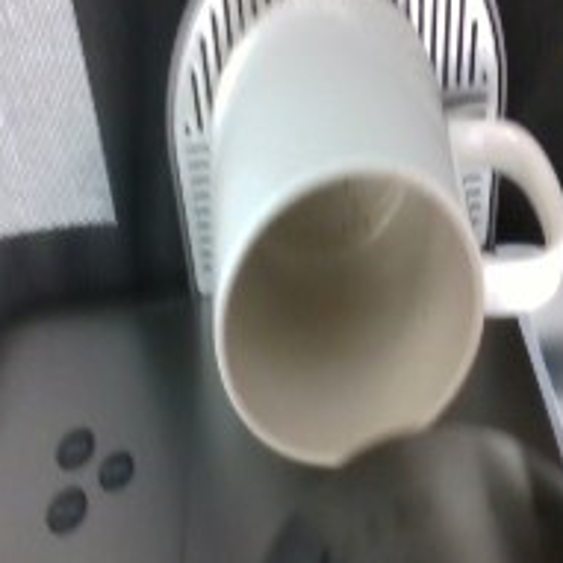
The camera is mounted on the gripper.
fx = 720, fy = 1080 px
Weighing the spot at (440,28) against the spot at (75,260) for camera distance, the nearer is the spot at (440,28).
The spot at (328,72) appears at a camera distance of 259 millimeters.
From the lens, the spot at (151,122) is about 340 millimeters away.
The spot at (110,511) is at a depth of 298 millimeters.
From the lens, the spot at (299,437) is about 284 millimeters away.
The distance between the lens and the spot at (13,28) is 320 millimeters.
